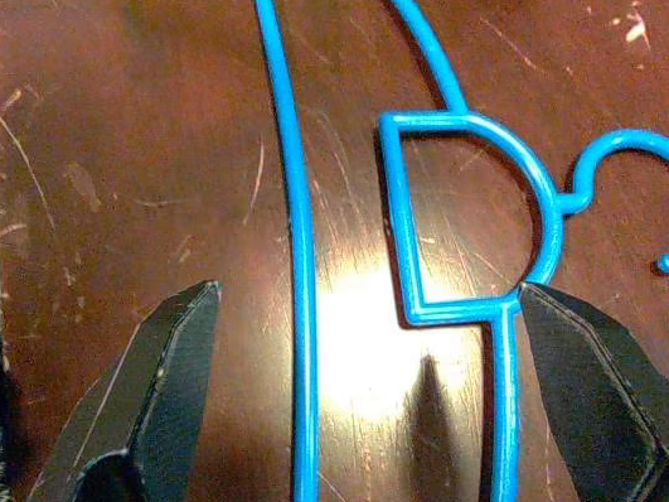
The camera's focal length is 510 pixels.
What's the distance from my viewpoint to the surface at (502, 479)?
Answer: roughly 12.8 centimetres
Depth of the surface at (319, 382) from the viewer?
Answer: roughly 13.9 centimetres
how far away is the surface at (161, 391) from the camera in this shot
Answer: roughly 7.4 centimetres
How far does the surface at (253, 198) lie from the point of view of this shot?
Answer: roughly 15.4 centimetres
